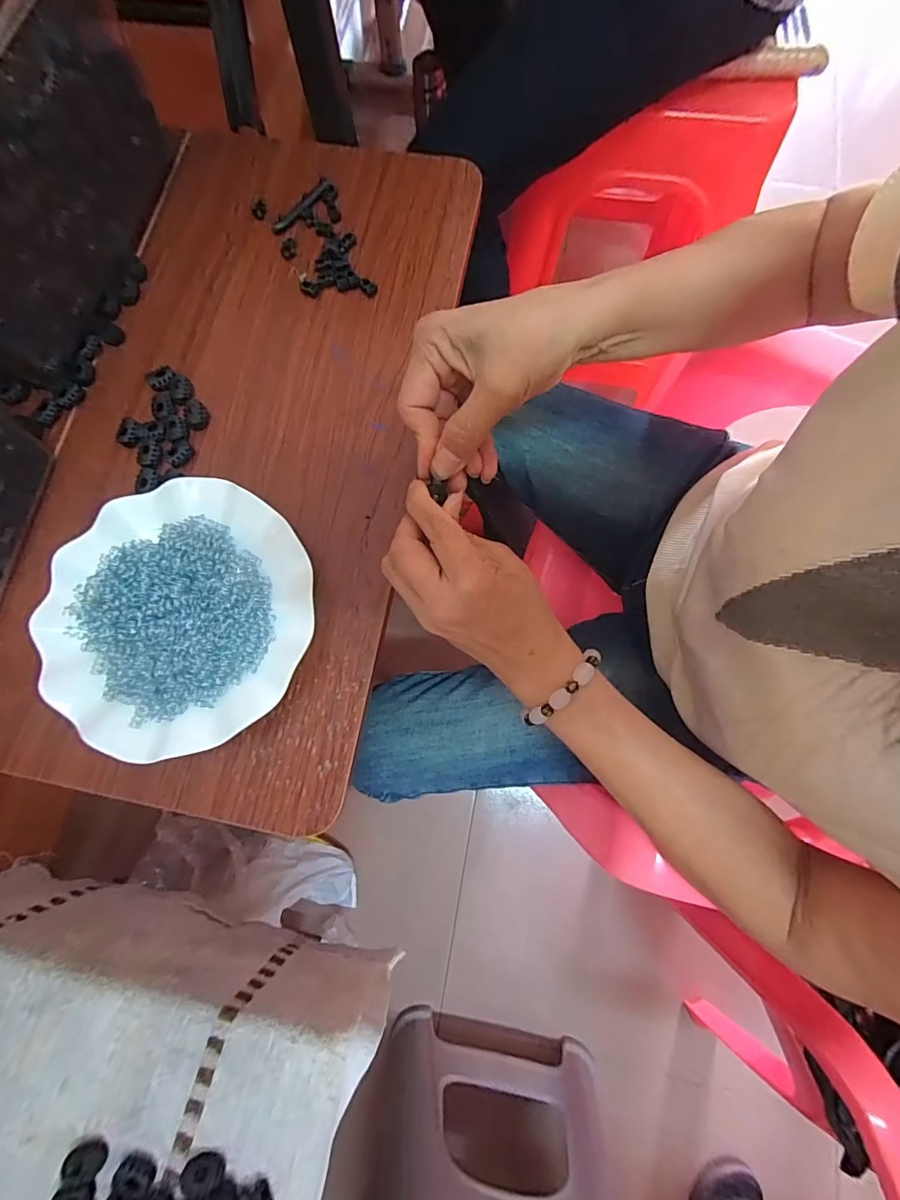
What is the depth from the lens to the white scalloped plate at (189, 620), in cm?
31.5
